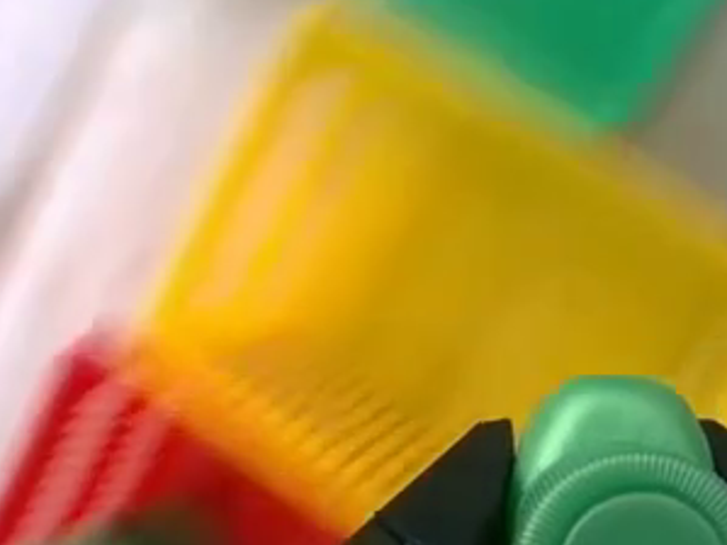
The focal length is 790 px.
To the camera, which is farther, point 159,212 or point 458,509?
point 159,212

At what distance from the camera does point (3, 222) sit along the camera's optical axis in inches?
13.09

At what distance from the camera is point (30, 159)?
12.89 inches

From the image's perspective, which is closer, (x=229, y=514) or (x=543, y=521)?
(x=543, y=521)

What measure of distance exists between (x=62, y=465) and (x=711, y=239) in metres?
0.20

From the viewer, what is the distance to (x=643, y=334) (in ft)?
0.75

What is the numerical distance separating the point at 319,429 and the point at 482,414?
0.180 ft

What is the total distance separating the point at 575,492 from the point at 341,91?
0.614 feet

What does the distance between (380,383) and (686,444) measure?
0.19 m

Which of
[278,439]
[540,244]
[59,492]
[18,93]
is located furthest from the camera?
[18,93]

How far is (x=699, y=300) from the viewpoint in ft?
0.73

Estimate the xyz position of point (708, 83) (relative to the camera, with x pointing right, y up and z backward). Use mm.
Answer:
(102, 57, -224)

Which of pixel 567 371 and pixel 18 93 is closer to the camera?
pixel 567 371

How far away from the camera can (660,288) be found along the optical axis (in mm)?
227

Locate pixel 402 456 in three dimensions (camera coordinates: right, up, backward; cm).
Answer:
(1.2, -5.3, -22.8)

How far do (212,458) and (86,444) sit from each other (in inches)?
1.76

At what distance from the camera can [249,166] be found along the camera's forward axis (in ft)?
0.75

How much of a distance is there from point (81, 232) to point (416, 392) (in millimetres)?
144

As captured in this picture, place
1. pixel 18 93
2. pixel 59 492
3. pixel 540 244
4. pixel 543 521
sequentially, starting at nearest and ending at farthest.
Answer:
1. pixel 543 521
2. pixel 540 244
3. pixel 59 492
4. pixel 18 93

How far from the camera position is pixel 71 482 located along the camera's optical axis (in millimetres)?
266

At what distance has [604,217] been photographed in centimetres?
23.4

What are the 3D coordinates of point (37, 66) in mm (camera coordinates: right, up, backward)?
(-116, 75, -325)

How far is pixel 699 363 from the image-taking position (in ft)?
0.72
